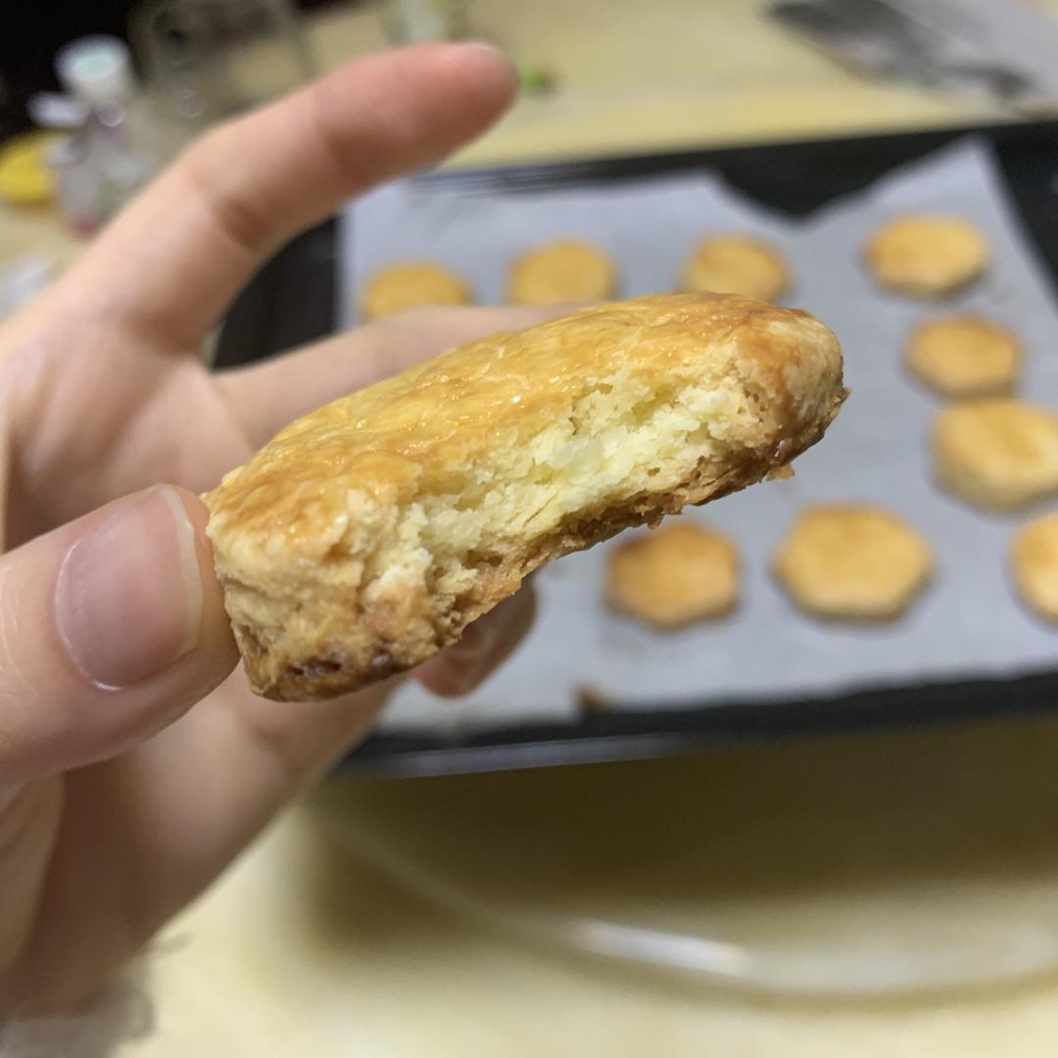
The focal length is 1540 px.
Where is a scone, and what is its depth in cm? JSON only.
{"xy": [501, 474], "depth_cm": 10.8}
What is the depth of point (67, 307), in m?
0.15
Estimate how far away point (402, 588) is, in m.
0.10
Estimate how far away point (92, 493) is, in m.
0.15
